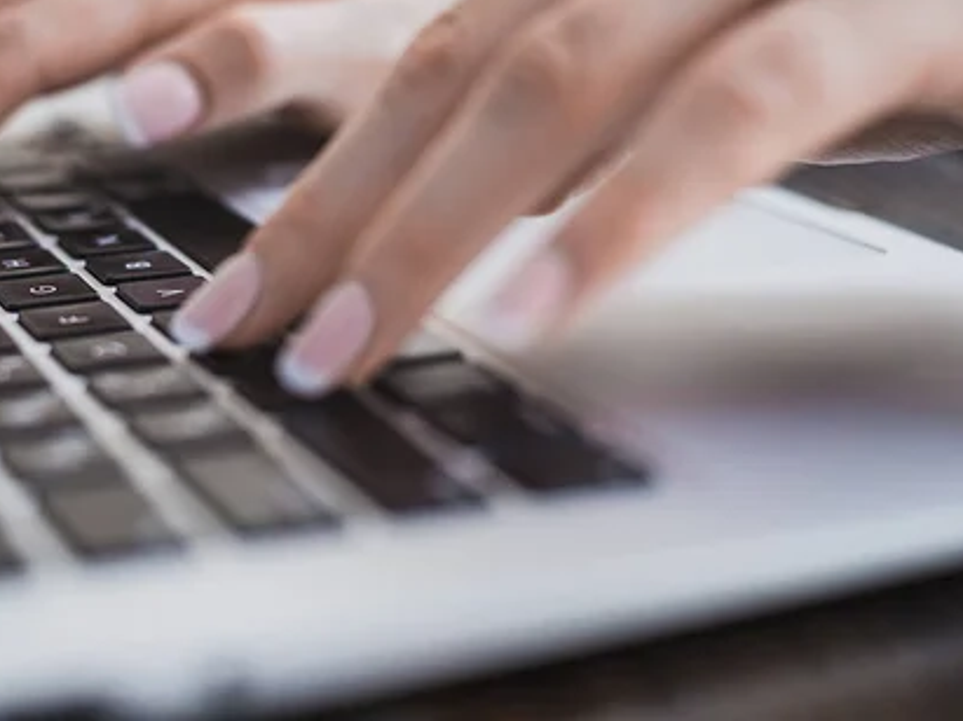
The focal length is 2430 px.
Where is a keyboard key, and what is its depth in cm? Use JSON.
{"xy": [251, 492], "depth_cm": 32.4}
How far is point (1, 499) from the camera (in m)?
0.325
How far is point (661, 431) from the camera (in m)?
0.353
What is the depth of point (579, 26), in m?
0.381
